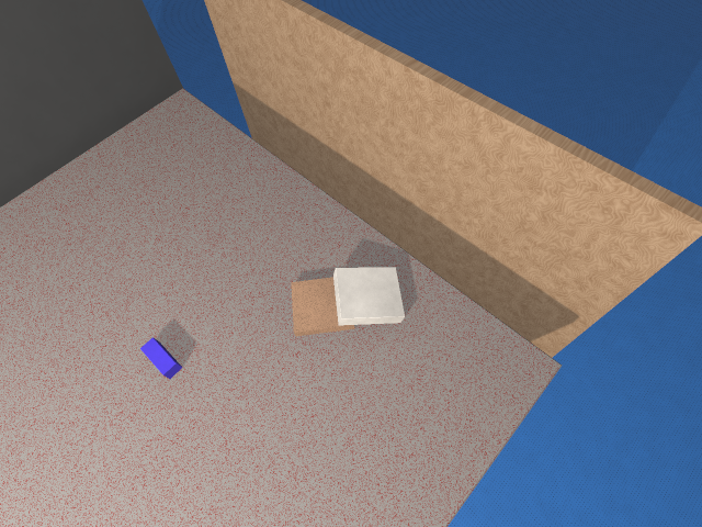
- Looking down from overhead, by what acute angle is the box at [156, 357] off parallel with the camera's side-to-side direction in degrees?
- 42°
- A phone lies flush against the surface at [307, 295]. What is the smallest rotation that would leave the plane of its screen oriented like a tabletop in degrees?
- 0°
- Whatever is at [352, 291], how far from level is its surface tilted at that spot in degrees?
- 13°
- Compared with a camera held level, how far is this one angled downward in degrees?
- 61°
